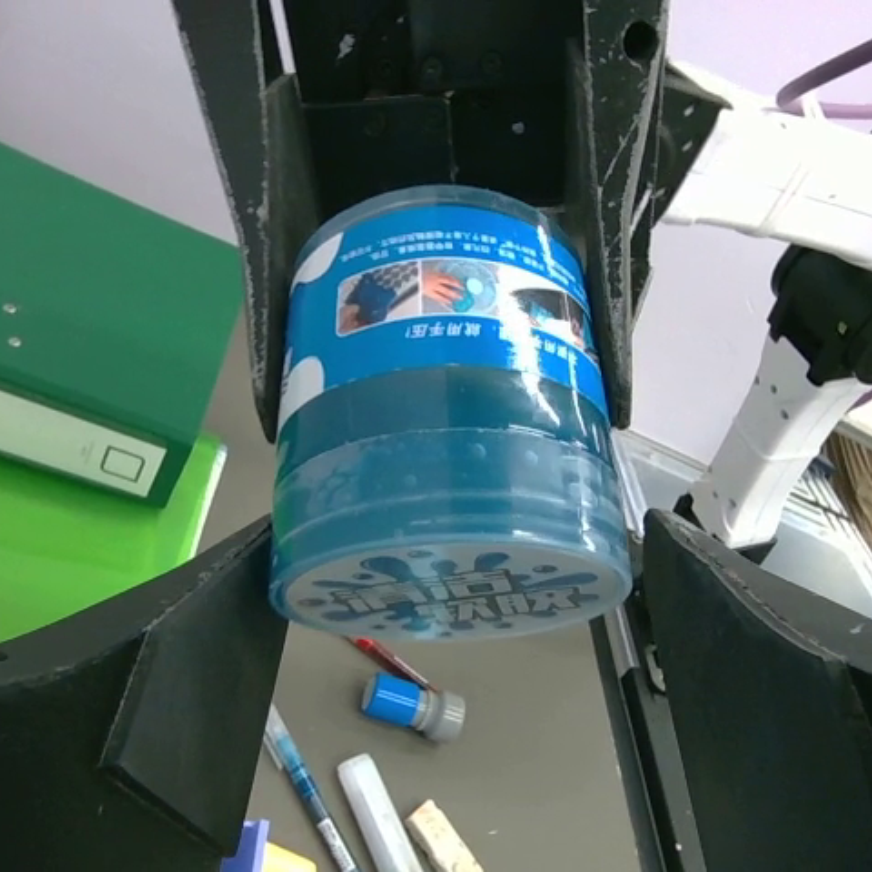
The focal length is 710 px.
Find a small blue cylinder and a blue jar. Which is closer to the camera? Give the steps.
Small blue cylinder: pixel (393, 698), depth ≈ 45.9 cm
Blue jar: pixel (449, 504), depth ≈ 10.1 cm
Compare the depths: 10.1 < 45.9
Closer to the camera: blue jar
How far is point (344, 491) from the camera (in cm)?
10.6
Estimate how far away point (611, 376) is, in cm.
13.7
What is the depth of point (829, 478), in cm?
127.8
